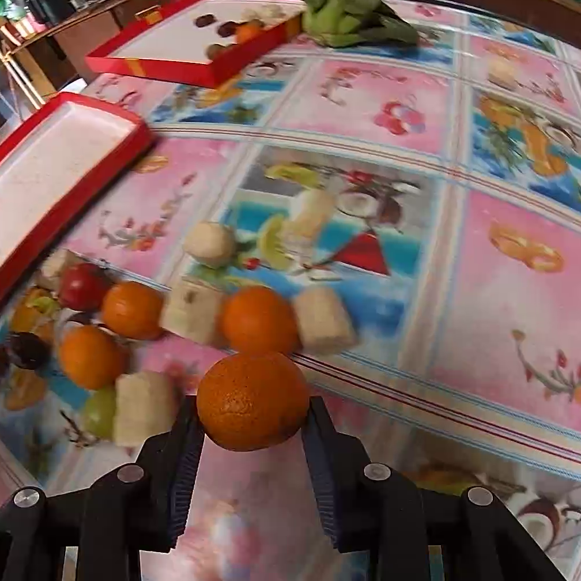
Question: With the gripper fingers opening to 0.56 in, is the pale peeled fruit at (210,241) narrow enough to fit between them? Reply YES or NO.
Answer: NO

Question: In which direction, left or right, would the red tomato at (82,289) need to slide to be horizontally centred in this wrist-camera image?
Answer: right

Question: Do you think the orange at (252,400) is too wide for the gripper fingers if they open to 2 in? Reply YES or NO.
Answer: NO

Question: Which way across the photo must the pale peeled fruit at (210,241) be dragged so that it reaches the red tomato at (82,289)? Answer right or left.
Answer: left

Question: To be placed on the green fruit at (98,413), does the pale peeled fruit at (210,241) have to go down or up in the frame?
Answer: down

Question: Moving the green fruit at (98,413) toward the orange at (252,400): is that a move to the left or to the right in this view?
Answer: right

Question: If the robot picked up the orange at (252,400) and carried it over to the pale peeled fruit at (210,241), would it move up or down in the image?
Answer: up

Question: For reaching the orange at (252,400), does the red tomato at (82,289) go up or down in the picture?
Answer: down

